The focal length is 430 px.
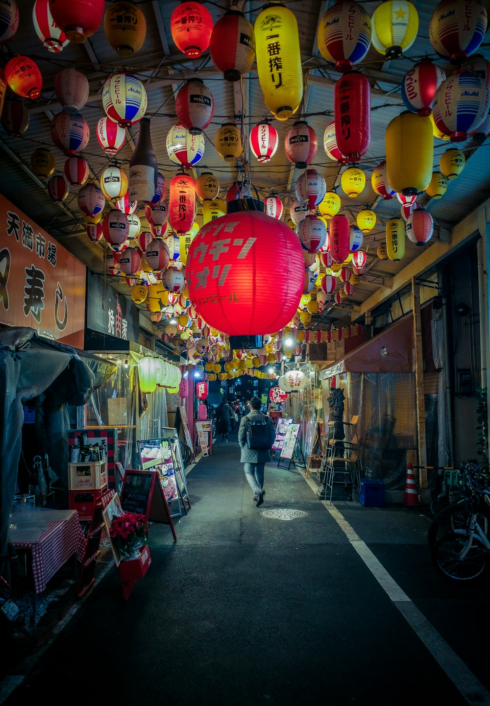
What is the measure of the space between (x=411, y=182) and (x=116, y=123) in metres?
3.70

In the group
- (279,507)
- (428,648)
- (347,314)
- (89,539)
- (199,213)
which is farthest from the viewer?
(347,314)

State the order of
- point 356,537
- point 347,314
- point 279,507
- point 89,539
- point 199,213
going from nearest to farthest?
1. point 89,539
2. point 356,537
3. point 279,507
4. point 199,213
5. point 347,314

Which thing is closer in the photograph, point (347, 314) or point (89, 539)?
point (89, 539)

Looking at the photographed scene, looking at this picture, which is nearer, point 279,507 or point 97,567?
point 97,567

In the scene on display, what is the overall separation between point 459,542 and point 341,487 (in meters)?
6.26

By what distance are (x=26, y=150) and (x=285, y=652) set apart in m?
8.46

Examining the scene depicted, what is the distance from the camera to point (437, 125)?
14.4 feet

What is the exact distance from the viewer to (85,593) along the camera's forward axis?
552cm

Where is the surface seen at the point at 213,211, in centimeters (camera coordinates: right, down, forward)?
(-53, -239, 726)

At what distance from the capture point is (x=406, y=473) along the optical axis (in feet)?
35.1

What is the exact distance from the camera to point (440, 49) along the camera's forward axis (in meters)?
4.01

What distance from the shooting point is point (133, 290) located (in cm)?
1167

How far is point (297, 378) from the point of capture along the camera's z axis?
17391 millimetres

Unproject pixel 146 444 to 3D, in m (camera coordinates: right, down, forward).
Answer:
(-2.16, 2.00, 9.43)

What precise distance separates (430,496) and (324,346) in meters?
7.63

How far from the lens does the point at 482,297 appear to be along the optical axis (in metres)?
8.61

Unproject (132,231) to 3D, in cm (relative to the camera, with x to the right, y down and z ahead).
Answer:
(-214, -231, 812)

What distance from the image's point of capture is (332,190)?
30.7 ft

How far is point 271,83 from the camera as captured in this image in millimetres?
4094

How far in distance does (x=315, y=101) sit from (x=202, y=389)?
71.1ft

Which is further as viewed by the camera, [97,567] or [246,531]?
[246,531]

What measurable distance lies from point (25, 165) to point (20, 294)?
2.33 meters
